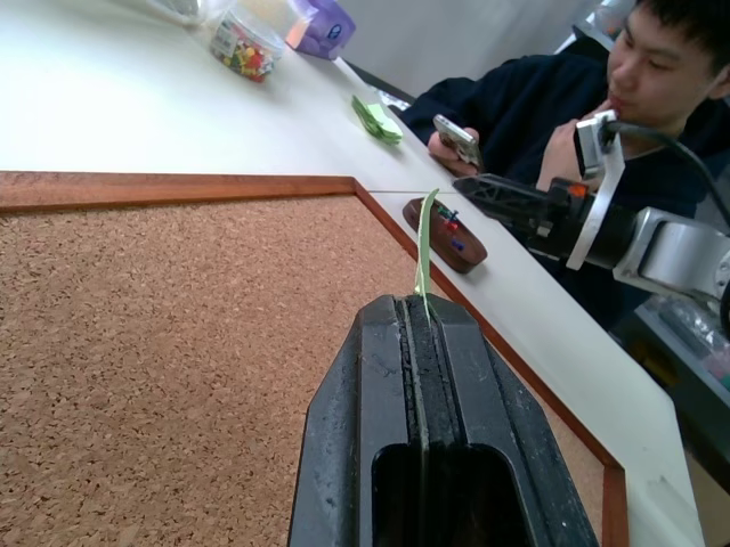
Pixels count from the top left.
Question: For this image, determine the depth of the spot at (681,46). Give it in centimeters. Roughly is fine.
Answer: ~55 centimeters

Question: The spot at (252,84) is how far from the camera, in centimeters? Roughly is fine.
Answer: ~41 centimeters

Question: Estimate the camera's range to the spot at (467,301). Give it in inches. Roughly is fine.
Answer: ~14 inches

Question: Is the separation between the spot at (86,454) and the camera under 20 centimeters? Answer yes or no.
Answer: Yes

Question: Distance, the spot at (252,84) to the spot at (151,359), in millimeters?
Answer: ~336 millimeters

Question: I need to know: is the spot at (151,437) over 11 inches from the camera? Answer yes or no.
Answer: No

